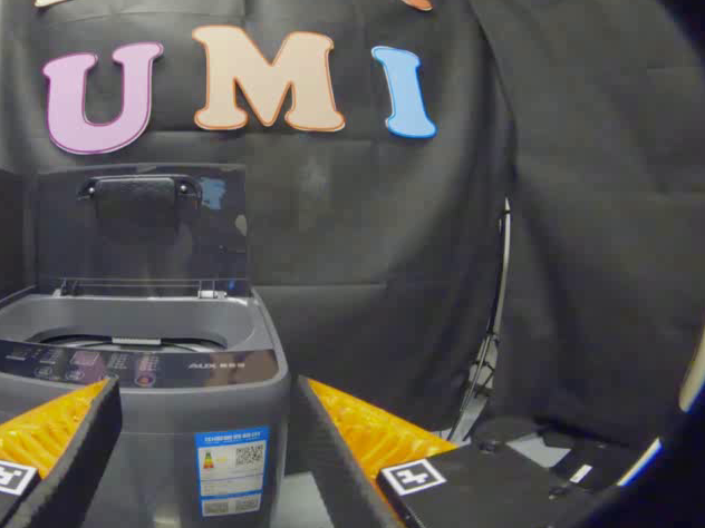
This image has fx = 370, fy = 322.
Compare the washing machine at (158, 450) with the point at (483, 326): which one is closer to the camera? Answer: the washing machine at (158, 450)
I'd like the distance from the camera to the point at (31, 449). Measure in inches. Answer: 2.4in
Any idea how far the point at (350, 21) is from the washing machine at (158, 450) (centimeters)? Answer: 106.3cm
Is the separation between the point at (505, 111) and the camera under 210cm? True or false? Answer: true
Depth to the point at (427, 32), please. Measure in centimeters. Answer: 86.8cm
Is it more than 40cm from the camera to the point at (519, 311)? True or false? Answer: true
